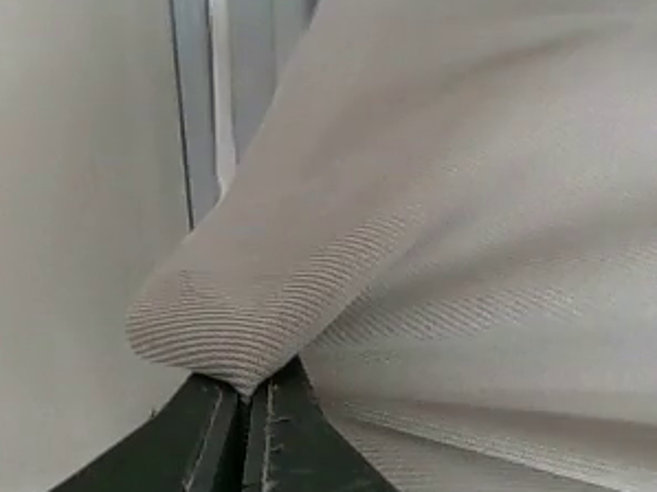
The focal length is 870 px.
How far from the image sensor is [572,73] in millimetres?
225

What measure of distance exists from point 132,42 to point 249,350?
0.178 m

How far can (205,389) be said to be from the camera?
11.8 cm

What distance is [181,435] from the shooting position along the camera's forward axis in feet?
0.328

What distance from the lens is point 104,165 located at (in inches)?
11.67

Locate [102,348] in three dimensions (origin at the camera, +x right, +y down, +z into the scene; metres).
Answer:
(-0.090, 0.040, 0.337)

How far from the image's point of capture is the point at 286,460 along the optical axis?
0.302 feet

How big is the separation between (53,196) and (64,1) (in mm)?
68

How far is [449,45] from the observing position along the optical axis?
8.53 inches

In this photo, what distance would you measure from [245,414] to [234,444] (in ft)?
0.036

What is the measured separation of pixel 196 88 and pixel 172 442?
0.698 ft

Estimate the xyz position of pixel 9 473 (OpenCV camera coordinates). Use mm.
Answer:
(-151, 108, 398)

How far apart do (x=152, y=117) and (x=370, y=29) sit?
0.374 feet

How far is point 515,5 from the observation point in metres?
0.222

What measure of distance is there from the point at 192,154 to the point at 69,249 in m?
0.056

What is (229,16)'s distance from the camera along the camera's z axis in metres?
0.276

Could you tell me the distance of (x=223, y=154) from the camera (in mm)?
310

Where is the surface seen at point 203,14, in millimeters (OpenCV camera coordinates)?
(-40, -74, 277)
